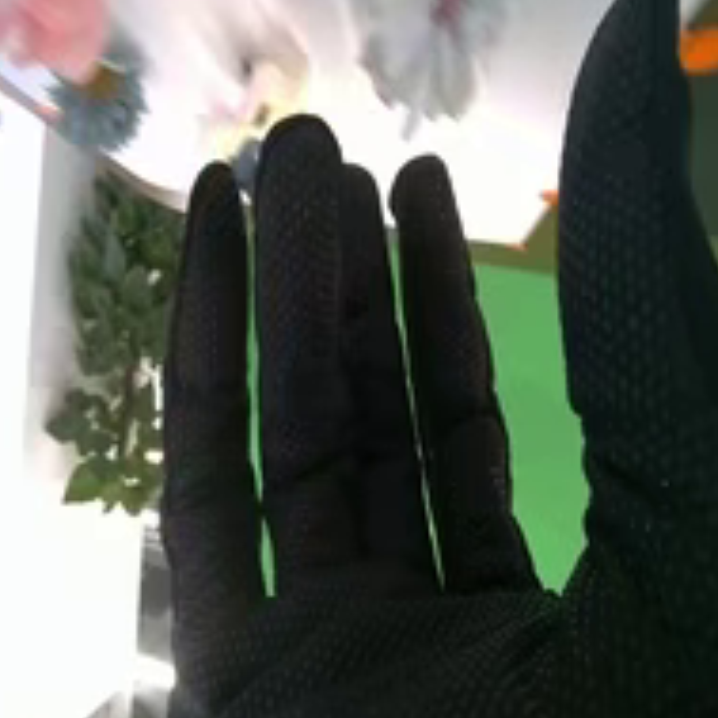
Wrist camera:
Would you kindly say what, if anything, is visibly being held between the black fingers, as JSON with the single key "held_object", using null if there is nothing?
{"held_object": null}

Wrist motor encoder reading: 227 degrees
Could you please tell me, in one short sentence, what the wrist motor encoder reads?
The wrist motor encoder reads 227 degrees.

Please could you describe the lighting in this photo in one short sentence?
The lighting is very bright behind the fingers, with overexposed white areas, while the fingers themselves look dark.

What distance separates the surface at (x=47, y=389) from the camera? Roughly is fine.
around 8 feet

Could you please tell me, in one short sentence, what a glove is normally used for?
A glove is normally used to cover and protect a hand.

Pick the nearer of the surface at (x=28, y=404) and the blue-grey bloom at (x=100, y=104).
the blue-grey bloom at (x=100, y=104)

